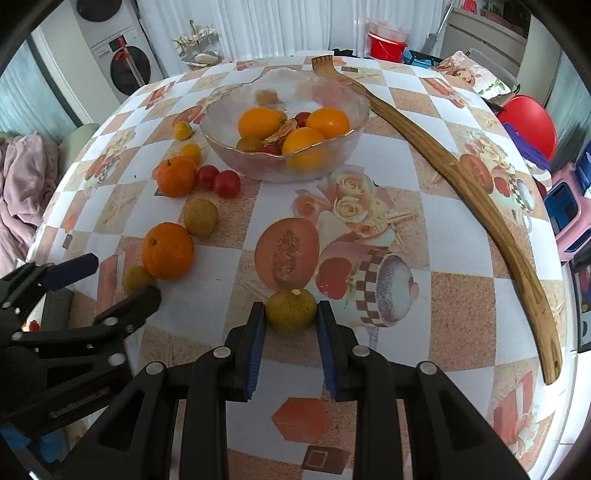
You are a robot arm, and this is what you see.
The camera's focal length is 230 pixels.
Operator: Check: the long wooden back-scratcher at <462, 177> nearer than 8 cm to camera?
A) Yes B) No
Robot: B) No
Operator: From this vantage point, how far off is the yellow-green fruit at <291, 309>?
A) 42.4 cm B) 10.4 cm C) 21.0 cm
Robot: B) 10.4 cm
Operator: Let me know the depth of the spot at <420, 124>.
A) 53.9 cm B) 19.3 cm C) 90.2 cm D) 32.2 cm
Robot: B) 19.3 cm
Operator: How far back from the lens is the spot at <165, 128>?
A) 15.0 cm B) 9.4 cm C) 24.0 cm
Robot: C) 24.0 cm
Operator: Determine whether the patterned cloth at <425, 229> is positioned at a distance of less than 10 cm from the camera.
A) No B) Yes
Robot: A) No
